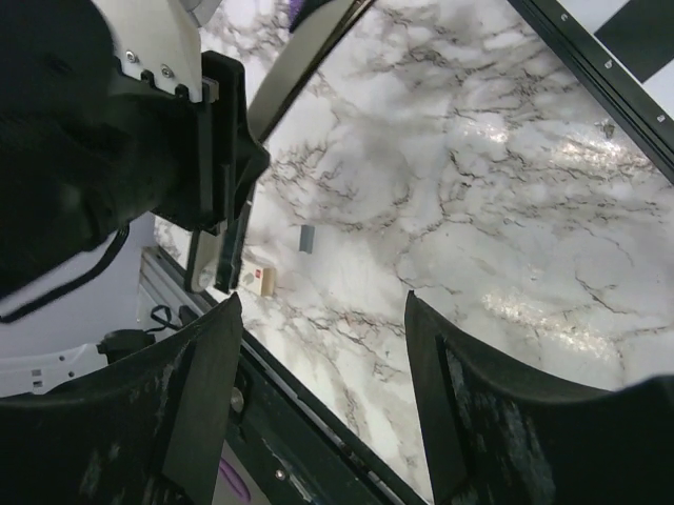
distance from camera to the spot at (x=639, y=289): 20.4 cm
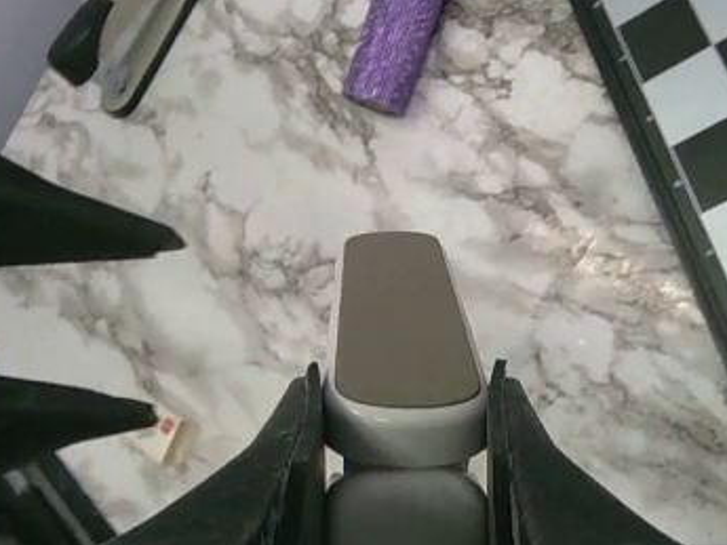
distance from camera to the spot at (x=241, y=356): 51.0 cm
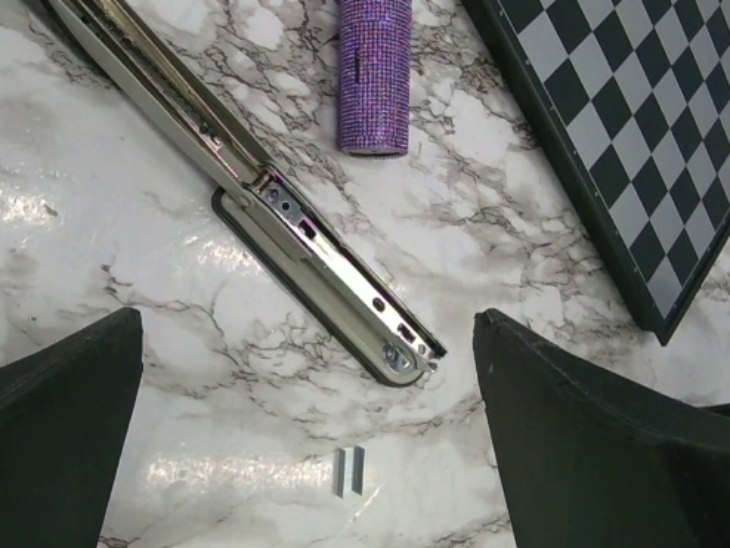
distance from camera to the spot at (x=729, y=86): 51.9 cm
